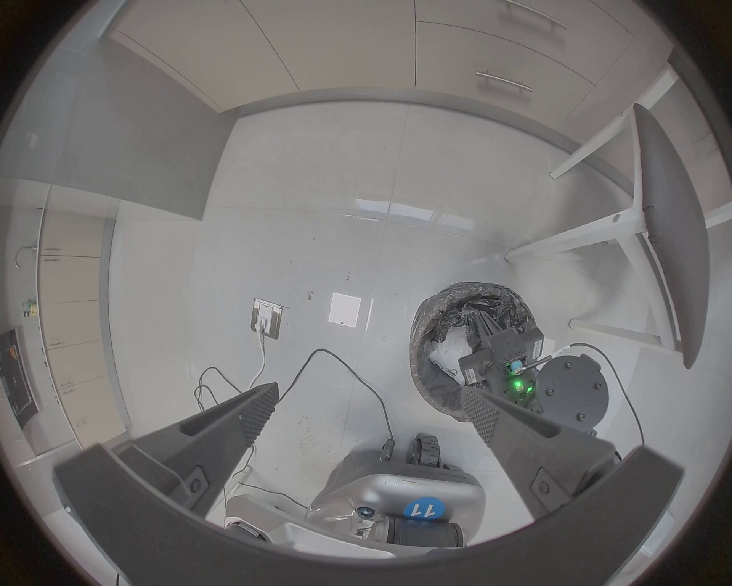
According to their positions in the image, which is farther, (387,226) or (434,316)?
(387,226)

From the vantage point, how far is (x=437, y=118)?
1.651ft

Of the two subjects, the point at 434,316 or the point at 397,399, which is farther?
the point at 397,399

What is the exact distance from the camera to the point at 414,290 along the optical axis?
0.545m

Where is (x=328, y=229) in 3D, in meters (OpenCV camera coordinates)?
(-0.113, -0.190, 0.579)

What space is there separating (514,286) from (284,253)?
0.718 m

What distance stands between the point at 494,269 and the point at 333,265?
1.547 feet

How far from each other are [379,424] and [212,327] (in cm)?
73.7

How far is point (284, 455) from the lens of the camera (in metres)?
0.652

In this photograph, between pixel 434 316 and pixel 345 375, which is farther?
pixel 345 375

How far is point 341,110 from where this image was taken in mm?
553

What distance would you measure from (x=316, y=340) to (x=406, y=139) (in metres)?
0.703

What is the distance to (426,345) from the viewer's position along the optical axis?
1.104 ft

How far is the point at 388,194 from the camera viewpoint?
0.545 metres

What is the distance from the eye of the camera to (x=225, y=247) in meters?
0.646

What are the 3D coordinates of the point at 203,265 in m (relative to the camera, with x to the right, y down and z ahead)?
(-0.666, -0.110, 0.671)

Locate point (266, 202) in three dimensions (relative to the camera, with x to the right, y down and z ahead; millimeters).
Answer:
(-345, -312, 611)

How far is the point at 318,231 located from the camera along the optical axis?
584 mm

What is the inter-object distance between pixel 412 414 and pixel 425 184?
2.333 ft

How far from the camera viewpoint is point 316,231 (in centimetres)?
58.5

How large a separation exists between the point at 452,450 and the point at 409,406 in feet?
0.846
